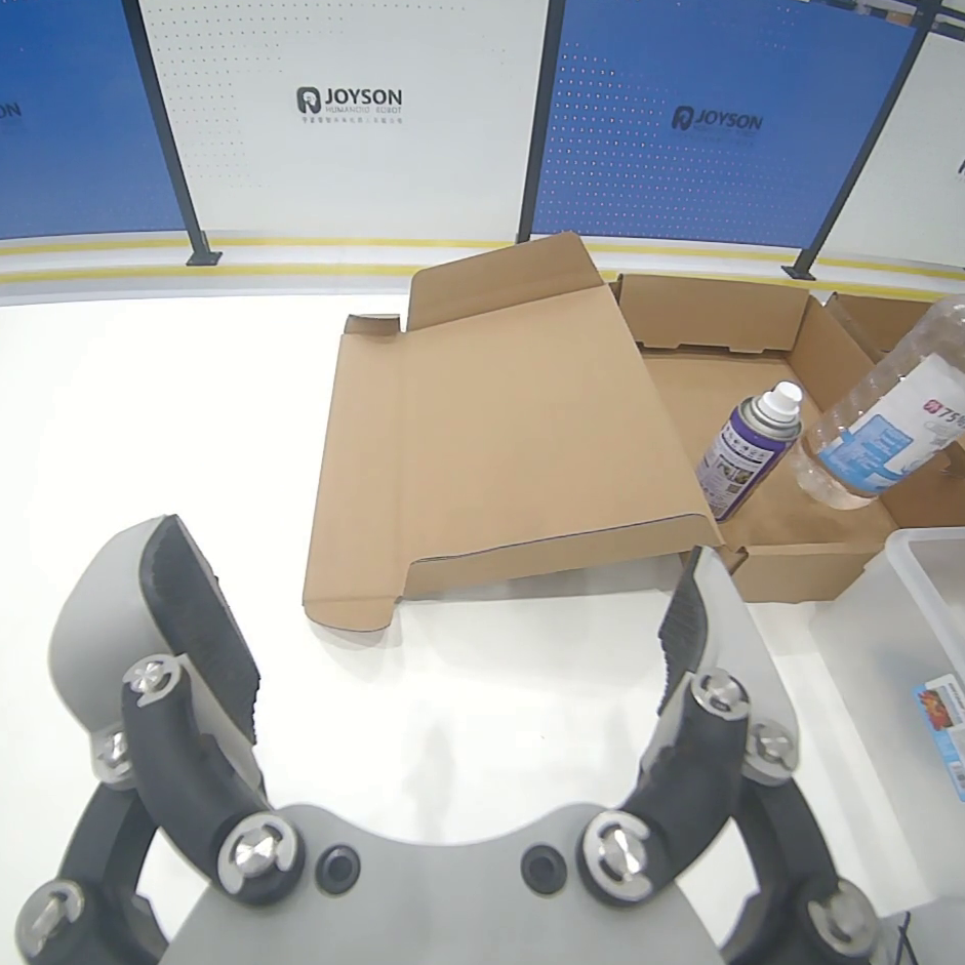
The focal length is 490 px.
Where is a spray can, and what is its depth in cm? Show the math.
Location: (748, 453)
Edges: (724, 424), (774, 467)
Apparent size = √((774 − 724)² + (467 − 424)²) = 66 px
Physical size ≈ 4.4 cm
Distance = focal length × physical size ÷ apparent size = 490 × 4.4 ÷ 66 = 32.7 cm
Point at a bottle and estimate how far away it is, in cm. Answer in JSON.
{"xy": [896, 411], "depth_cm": 26.9}
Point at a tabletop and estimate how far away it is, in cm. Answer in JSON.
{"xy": [51, 423], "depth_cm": 42.2}
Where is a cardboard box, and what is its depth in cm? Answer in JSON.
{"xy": [717, 309], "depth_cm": 48.2}
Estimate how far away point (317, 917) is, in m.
0.055
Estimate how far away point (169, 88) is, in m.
1.695
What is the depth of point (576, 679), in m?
0.308
